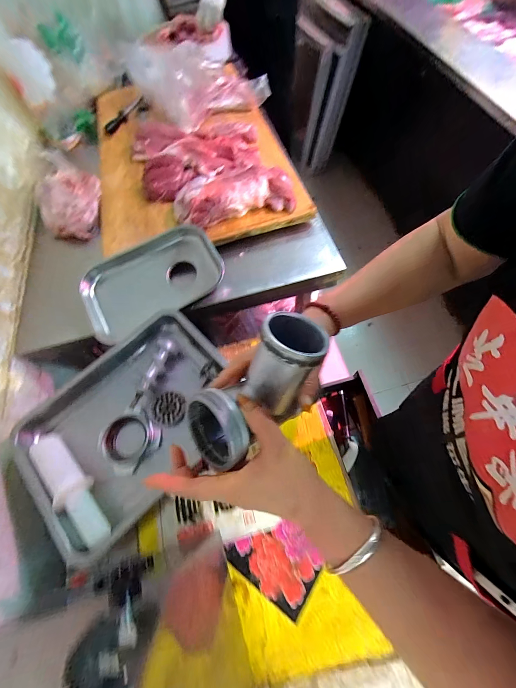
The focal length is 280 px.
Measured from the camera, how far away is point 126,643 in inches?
7.16

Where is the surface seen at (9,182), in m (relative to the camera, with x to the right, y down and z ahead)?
(-0.686, -0.448, 0.763)

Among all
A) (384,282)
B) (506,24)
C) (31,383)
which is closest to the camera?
(384,282)

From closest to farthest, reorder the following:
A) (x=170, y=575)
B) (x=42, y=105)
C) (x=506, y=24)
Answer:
(x=170, y=575)
(x=42, y=105)
(x=506, y=24)

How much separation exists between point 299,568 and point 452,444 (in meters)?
0.310

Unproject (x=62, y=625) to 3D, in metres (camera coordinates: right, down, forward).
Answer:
(-0.171, 0.247, 0.243)

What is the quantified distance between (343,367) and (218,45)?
134.0 cm

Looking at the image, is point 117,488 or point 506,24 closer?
point 117,488

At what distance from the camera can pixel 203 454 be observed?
30.1 centimetres

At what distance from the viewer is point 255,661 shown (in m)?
0.390

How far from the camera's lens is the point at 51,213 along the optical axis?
73.7cm

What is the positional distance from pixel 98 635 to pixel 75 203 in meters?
0.896

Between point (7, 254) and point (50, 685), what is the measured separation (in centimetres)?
82.3

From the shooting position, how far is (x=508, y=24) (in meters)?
1.360

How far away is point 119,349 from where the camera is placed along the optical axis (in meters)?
0.578

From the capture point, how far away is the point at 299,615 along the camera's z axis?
0.411 m

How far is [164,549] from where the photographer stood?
442mm

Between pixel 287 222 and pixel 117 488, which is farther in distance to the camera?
pixel 287 222

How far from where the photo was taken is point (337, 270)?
64.6 cm

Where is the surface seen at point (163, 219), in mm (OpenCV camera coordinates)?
(-236, -311, 691)

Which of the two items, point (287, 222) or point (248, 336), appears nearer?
point (287, 222)

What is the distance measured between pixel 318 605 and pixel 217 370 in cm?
41.1

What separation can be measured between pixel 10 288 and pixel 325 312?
0.763 metres
